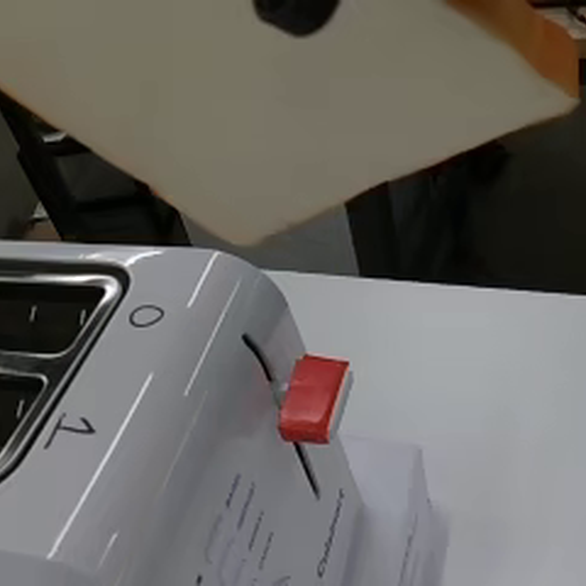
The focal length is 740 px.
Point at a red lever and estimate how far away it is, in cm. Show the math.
Pixel: (316, 399)
Endpoints: (287, 394), (342, 407)
Size in pixels = sqrt((342 - 287)^2 + (407 - 394)^2) = 57 px
Actual size ≈ 2.1 cm
Depth = focal length * actual size / size in pixels = 740 * 2.1 / 57 = 27.3 cm
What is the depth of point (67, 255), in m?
0.318
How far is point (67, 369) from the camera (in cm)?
26.1
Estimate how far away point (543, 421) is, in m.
0.466
